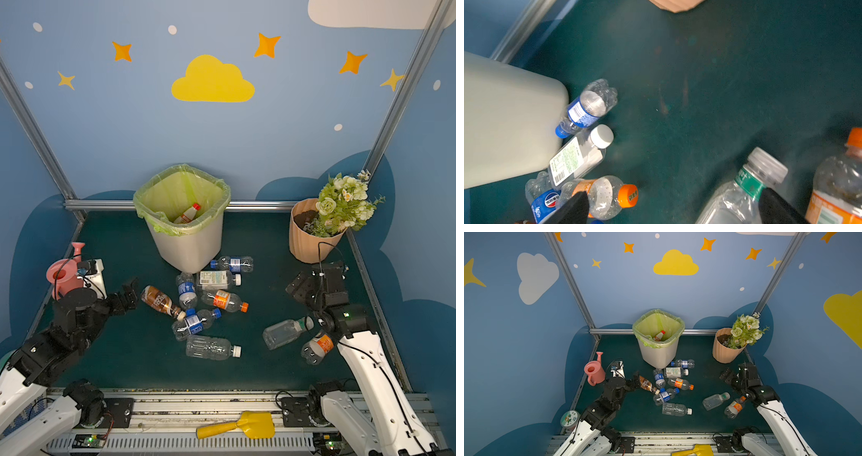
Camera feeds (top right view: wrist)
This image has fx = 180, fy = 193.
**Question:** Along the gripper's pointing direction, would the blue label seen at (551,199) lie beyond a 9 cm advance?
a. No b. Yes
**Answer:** b

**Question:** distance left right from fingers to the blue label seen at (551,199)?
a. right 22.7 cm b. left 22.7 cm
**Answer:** b

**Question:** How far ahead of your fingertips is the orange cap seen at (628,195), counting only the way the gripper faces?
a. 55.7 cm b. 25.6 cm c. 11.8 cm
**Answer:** c

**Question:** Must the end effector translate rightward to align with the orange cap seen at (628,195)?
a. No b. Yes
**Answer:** a

